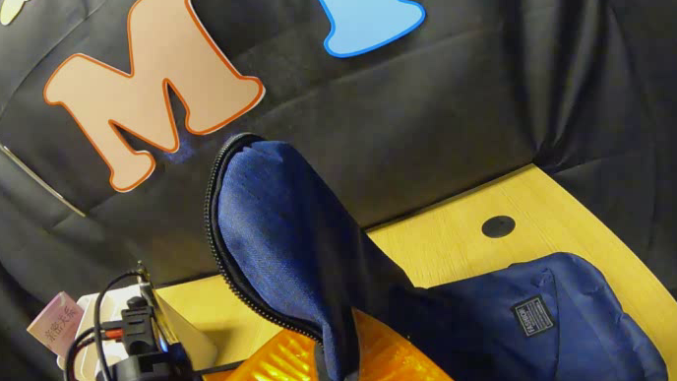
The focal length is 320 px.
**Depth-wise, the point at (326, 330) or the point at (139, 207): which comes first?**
The point at (326, 330) is closer to the camera.

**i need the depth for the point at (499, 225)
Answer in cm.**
43.1 cm.

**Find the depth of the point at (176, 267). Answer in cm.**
Roughly 66.4 cm from the viewpoint.

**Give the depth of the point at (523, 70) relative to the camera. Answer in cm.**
Depth: 39.9 cm.

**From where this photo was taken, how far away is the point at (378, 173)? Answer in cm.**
It's 49.5 cm away.

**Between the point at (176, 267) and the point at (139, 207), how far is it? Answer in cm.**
Straight line: 21.4 cm.

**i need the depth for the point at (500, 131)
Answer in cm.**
The point at (500, 131) sits about 46.0 cm away.

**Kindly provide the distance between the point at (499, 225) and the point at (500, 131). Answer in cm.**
I get 17.4 cm.

